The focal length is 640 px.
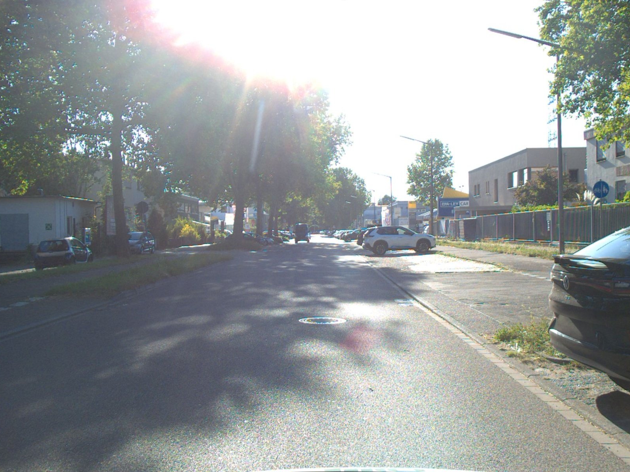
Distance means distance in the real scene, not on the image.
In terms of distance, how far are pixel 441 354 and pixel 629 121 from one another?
21318 millimetres

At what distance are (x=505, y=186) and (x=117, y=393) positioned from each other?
193 feet

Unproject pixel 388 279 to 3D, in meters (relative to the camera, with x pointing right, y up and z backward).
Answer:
(2.41, -1.36, -20.70)

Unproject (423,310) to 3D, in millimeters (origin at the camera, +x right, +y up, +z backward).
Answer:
(2232, -1455, -12965)

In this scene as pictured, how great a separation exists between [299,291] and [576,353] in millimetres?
11567

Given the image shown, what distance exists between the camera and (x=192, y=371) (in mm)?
7214

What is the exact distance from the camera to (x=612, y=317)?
531 centimetres

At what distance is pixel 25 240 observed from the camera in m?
40.1

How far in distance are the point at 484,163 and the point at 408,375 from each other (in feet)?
213

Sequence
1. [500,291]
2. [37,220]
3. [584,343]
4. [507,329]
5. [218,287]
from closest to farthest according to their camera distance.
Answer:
[584,343], [507,329], [500,291], [218,287], [37,220]

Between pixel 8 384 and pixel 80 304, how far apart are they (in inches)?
321

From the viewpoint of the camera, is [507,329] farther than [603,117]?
No

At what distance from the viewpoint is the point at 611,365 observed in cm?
534

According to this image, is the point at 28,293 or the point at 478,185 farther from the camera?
the point at 478,185

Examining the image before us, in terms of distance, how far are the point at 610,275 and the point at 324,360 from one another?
362 centimetres

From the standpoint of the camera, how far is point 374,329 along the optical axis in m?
10.4

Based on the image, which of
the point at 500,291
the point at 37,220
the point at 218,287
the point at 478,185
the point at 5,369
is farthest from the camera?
the point at 478,185

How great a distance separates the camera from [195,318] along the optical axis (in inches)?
472

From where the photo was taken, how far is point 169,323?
1141cm

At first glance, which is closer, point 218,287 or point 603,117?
point 218,287

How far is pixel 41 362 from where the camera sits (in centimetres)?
825

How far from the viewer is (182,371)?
283 inches

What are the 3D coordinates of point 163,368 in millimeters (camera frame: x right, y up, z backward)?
(-1758, -1468, -7466)
